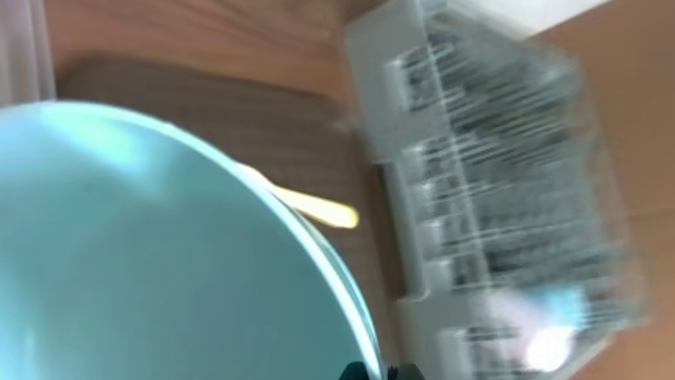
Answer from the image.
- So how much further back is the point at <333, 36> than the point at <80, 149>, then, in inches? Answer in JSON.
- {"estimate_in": 18.1}
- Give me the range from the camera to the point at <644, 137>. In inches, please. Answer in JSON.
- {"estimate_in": 35.7}
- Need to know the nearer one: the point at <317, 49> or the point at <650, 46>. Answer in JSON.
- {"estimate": "point at <317, 49>"}
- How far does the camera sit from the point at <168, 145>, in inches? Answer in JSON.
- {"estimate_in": 4.5}
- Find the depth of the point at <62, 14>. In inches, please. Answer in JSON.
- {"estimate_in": 14.3}
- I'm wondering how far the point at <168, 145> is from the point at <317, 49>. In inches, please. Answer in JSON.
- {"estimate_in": 18.3}
